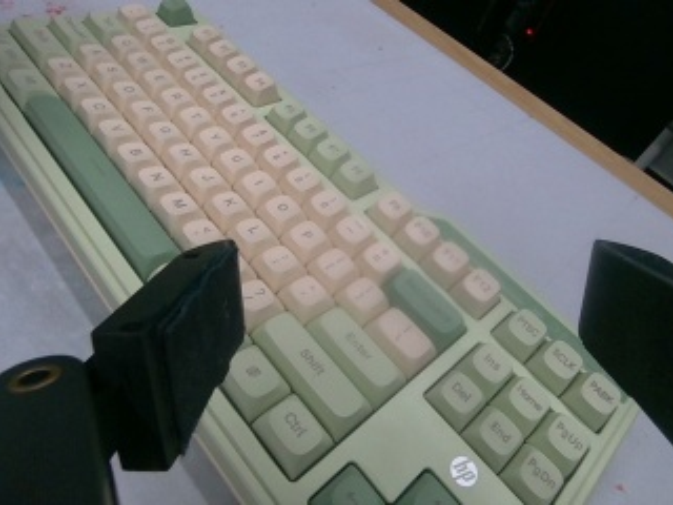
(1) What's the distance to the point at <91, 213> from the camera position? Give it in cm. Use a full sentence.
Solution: From the lens, the point at <91, 213> is about 19.9 centimetres away.
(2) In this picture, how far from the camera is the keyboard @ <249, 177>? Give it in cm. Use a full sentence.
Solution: In this image, the depth of the keyboard @ <249, 177> is roughly 22.2 centimetres.
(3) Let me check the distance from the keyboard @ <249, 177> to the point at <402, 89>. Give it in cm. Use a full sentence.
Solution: From the keyboard @ <249, 177> to the point at <402, 89> it is 22.1 centimetres.
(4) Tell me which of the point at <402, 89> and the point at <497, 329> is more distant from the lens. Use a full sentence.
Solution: Of the pair the point at <402, 89> and the point at <497, 329>, the one farther out is the point at <402, 89>.
